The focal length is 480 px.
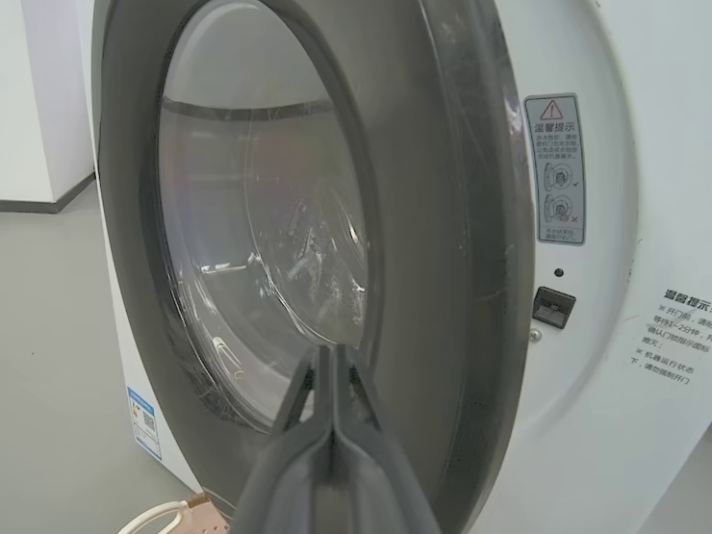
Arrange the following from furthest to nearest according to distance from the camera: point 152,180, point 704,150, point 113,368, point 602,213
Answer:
1. point 113,368
2. point 152,180
3. point 602,213
4. point 704,150

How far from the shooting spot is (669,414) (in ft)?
0.837

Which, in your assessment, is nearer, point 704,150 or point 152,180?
point 704,150

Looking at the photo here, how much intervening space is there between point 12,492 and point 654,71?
819 mm

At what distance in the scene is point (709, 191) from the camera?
0.727 feet

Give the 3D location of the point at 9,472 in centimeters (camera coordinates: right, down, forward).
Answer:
(-50.1, 29.8, 61.8)

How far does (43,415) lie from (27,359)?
0.169 metres

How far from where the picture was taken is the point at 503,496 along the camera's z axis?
1.086 feet

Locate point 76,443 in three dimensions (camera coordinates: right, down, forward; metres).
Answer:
(-0.437, 0.275, 0.685)

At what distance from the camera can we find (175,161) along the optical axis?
1.345ft

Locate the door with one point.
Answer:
(451, 226)

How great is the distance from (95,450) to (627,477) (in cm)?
70.9

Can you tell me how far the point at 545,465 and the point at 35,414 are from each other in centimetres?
78.2

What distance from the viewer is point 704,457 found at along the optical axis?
91.0cm

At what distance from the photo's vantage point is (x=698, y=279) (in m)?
0.233

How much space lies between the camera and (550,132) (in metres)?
0.265

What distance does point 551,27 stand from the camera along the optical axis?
0.246 m

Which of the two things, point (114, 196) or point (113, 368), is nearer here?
point (114, 196)
